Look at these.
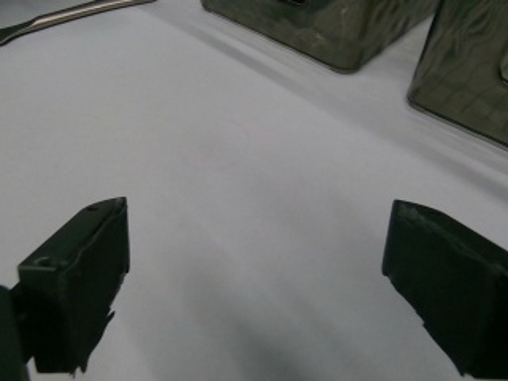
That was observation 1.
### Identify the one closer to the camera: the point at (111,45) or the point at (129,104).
point at (129,104)

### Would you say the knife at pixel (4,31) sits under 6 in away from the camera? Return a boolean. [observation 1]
false

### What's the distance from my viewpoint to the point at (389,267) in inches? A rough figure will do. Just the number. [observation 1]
4

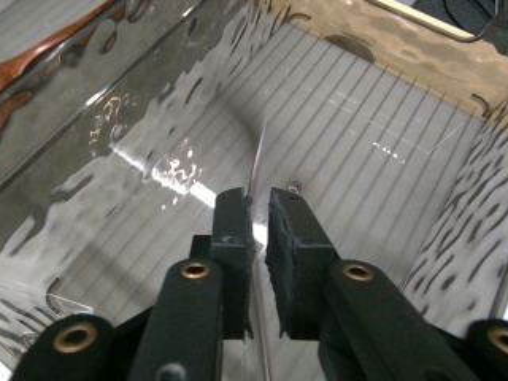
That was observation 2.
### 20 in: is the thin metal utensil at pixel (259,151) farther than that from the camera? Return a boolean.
false

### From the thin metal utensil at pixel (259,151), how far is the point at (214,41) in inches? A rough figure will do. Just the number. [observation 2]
3

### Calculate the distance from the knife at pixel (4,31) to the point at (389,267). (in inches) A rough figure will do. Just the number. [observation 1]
14

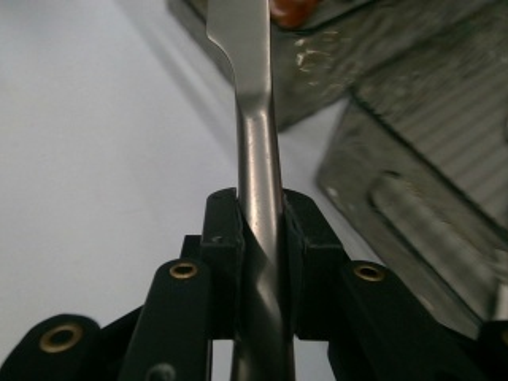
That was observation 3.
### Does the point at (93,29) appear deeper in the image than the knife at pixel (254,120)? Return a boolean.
true

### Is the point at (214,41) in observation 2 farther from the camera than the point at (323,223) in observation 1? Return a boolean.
true

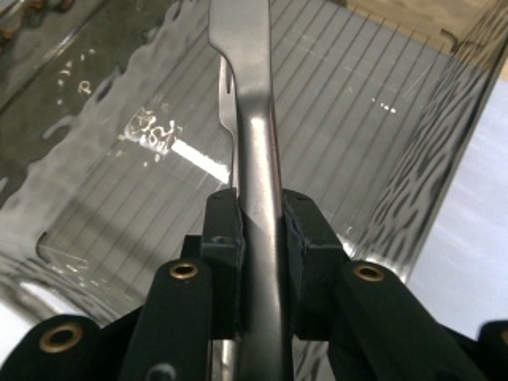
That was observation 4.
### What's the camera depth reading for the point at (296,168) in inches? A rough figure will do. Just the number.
8

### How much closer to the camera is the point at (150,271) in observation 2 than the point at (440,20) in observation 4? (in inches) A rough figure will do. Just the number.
2

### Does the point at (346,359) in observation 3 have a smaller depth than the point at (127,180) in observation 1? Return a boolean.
true

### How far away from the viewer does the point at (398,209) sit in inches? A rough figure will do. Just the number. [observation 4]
6

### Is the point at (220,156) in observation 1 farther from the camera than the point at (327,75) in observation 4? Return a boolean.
false

